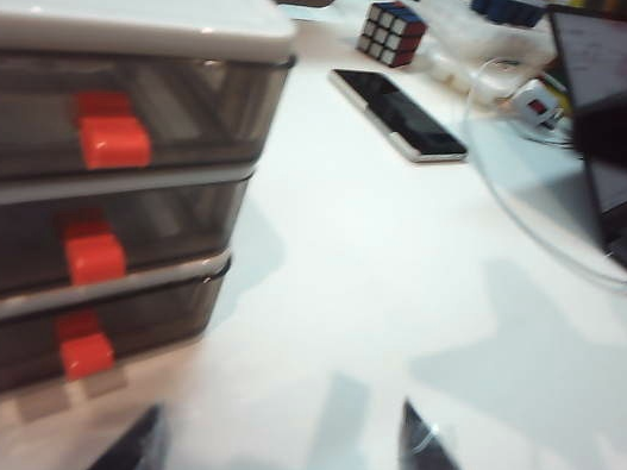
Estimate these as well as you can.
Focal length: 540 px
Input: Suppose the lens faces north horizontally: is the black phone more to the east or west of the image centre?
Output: east
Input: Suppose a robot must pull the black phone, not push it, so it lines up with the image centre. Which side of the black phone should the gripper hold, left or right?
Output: left
